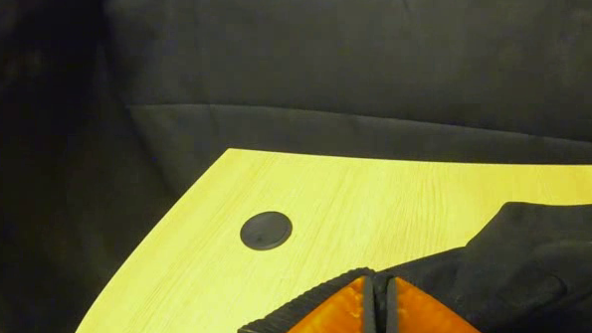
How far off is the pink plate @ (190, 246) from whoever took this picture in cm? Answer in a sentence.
I'd need a view that shows the pink plate, and this one doesn't.
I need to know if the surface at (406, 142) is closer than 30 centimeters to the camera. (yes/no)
no
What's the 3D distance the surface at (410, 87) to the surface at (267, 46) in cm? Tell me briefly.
Best guess: 25.6 centimeters.
